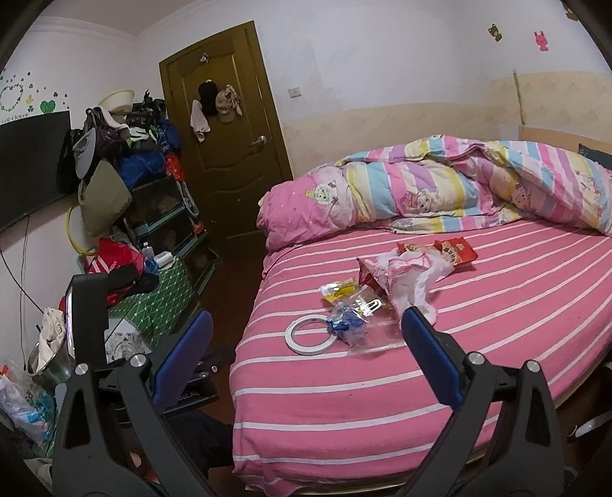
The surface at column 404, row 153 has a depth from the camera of 0.822 meters.
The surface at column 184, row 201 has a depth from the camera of 1.679 meters.
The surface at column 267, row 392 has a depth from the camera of 0.333 meters.
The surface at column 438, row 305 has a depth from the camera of 0.416 meters.
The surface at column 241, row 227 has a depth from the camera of 1.983 meters.
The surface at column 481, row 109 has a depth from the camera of 1.415 meters.
